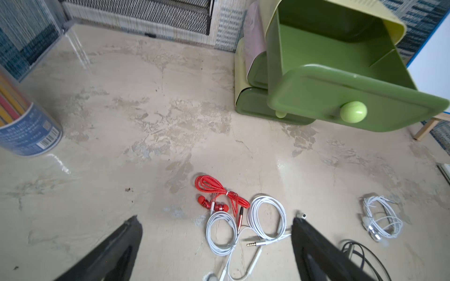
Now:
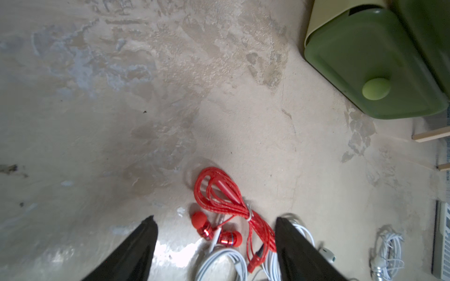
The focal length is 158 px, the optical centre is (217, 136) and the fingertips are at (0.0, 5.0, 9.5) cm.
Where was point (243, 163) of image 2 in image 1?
[220, 170]
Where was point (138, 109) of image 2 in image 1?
[166, 159]
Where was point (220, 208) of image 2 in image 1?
[209, 191]
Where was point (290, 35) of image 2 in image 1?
[229, 107]
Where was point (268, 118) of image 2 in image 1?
[228, 146]
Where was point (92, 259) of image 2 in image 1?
[157, 222]
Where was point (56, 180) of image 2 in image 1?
[142, 191]
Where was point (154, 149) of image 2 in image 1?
[175, 173]
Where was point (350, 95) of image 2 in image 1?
[278, 119]
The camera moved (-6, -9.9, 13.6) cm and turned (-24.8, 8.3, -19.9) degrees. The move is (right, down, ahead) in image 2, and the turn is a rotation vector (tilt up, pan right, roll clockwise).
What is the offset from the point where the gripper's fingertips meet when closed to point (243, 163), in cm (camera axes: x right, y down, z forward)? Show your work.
Same point in image 1: (220, 170)
Lens distortion: small
Without the rotation = (220, 170) rotated by (24.8, -8.3, 19.9) degrees = (197, 97)
Parallax in y = 97 - 163 = -66 px
Pixels from centre = 97 - 136 = -39 px
Depth = (focal length * move down - pixels from centre * move ahead) / parallax = (158 * (-9.9) - (-39) * 13.6) / (-66) = (-1564.2 - (-530.4)) / (-66) = -1033.8 / (-66) = 15.7 cm
Right of the camera: about 2.6 cm
Down from the camera: about 2.5 cm
Offset = (right, down, depth) - fingertips = (2.6, 2.5, 15.7) - (0.0, 5.0, 9.5) = (2.6, -2.5, 6.2) cm
Between the fingers? no
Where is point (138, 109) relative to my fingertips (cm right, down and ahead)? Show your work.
Same point in image 1: (166, 159)
Lens distortion: small, but non-square pixels can throw off triangulation
Estimated depth: about 11.4 cm
Right of the camera = (x - centre x) * depth / focal length = (138 - 217) * 11.4 / 158 = -5.7 cm
Down from the camera = (y - centre y) * depth / focal length = (109 - 136) * 11.4 / 158 = -1.9 cm
Offset = (right, down, depth) - fingertips = (-5.7, -1.9, 11.4) - (0.0, 5.0, 9.5) = (-5.7, -6.9, 1.9) cm
Between the fingers? no
